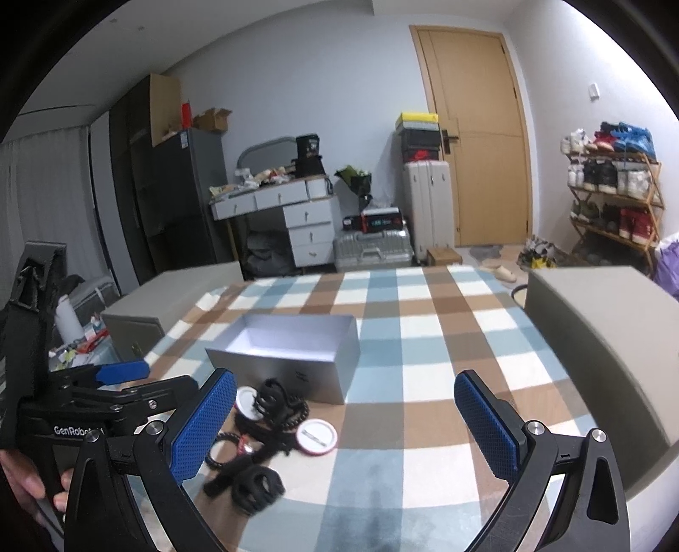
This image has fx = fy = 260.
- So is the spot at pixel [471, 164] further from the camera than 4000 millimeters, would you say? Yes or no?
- no
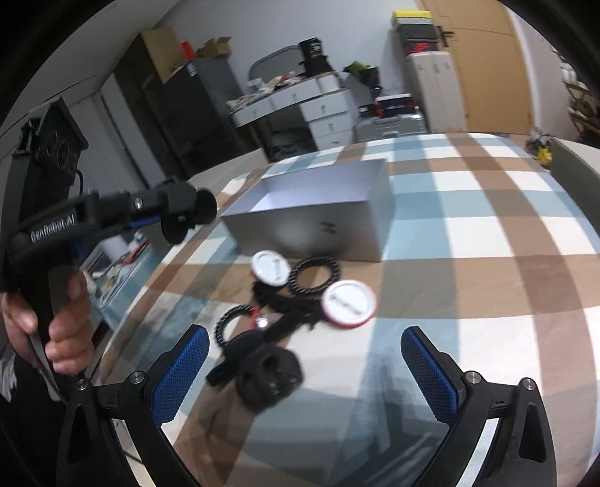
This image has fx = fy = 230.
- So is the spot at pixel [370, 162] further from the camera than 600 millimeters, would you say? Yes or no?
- no
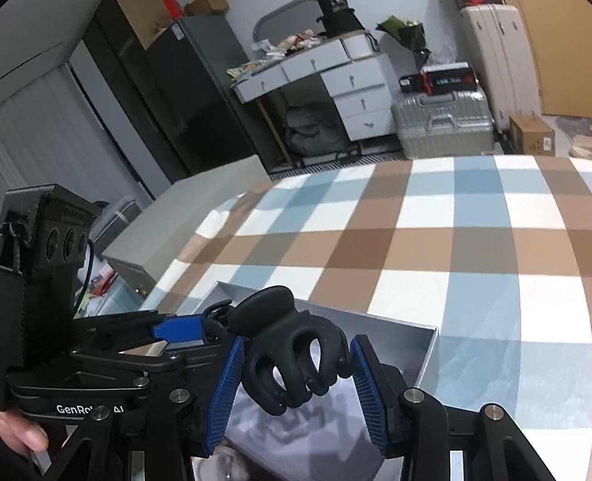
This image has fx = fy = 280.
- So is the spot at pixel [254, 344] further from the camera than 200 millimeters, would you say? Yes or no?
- no
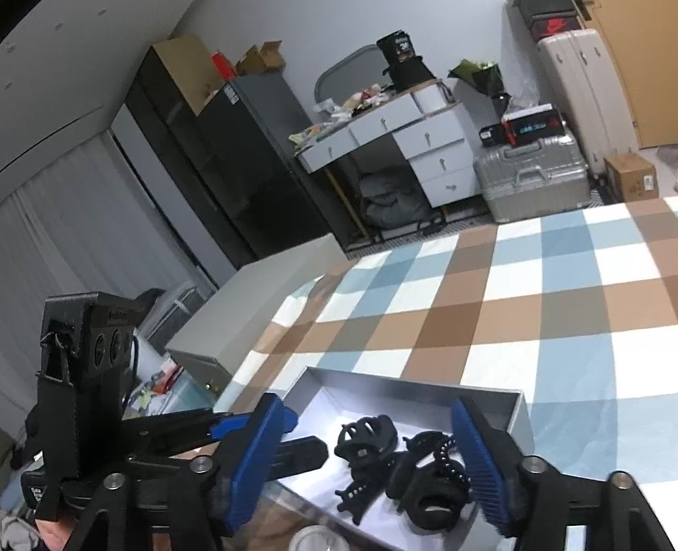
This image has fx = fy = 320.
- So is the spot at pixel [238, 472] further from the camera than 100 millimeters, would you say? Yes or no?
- no
